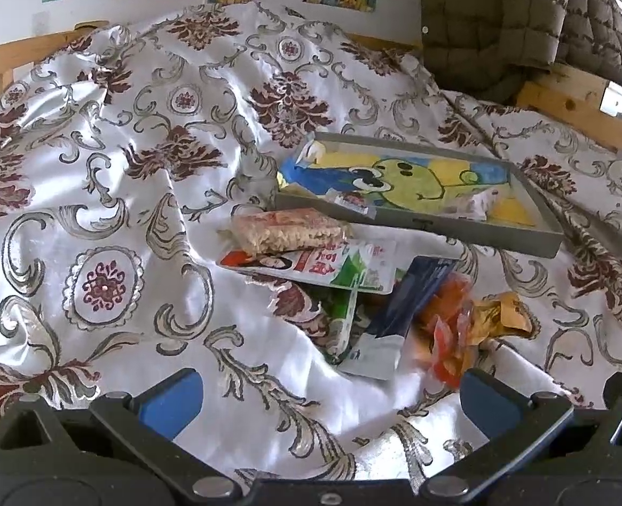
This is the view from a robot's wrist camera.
distance to the spot at pixel 206,78 minus distance to the spot at pixel 482,210 = 23.1 cm
the grey tray at 530,239 camera depth = 40.6 cm
golden wrapper in frame = YES
the dark blue packet range from camera = 30.3 cm
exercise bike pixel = not in the image
